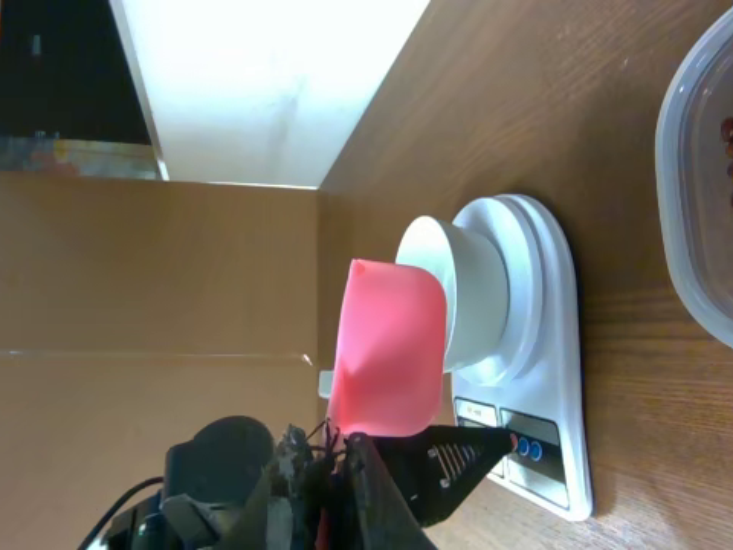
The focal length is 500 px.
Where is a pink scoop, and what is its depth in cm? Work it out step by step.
Location: (387, 390)
Endpoints: (380, 434), (402, 266)
Span in pixels = √((402 − 380)² + (434 − 266)²) = 169 px
Real span ≈ 3.8 cm
Distance = focal length × real span / span in pixels = 500 × 3.8 / 169 = 11.2 cm
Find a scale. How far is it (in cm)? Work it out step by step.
Location: (518, 388)
Endpoints: (503, 195), (526, 497)
Span in pixels = √((526 − 503)² + (497 − 195)²) = 303 px
Real span ≈ 21.5 cm
Distance = focal length × real span / span in pixels = 500 × 21.5 / 303 = 35.5 cm
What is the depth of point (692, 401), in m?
0.24
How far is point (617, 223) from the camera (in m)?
0.30
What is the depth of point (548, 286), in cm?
31.8
